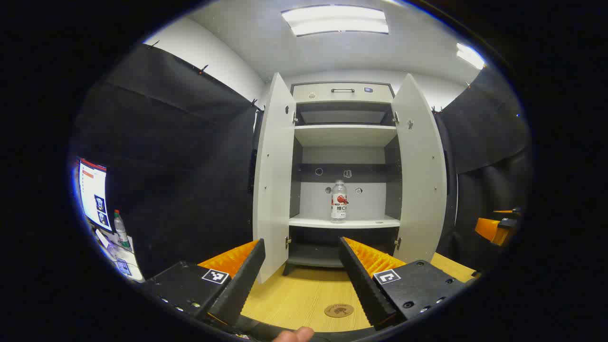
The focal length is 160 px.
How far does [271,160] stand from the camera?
416 millimetres

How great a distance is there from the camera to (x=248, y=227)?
112.7 cm

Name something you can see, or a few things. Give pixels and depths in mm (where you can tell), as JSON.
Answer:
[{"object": "closed drawer", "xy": [342, 91], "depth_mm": 618}, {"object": "clear bottle", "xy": [338, 201]}, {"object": "lit screen", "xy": [93, 194]}, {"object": "round brown coaster", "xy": [339, 310]}, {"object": "green-capped bottle", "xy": [121, 228]}]

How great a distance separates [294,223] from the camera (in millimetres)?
554

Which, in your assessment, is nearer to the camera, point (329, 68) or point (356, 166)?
point (356, 166)

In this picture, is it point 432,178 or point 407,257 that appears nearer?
point 432,178

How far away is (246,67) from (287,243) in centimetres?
249.4

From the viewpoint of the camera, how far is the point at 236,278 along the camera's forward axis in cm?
6.8

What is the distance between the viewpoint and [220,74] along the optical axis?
3.903ft

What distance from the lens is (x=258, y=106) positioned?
56.45 inches

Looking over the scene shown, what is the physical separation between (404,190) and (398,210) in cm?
11.6

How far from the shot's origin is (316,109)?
0.707m

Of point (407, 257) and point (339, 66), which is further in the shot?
point (339, 66)

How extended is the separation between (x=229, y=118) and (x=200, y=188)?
65.8cm

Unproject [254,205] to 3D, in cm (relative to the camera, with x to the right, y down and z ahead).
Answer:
(-12.3, 8.4, 33.9)

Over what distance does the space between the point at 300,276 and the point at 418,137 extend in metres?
0.792

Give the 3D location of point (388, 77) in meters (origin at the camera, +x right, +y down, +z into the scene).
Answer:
(1.196, -1.609, 1.559)

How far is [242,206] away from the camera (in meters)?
1.125
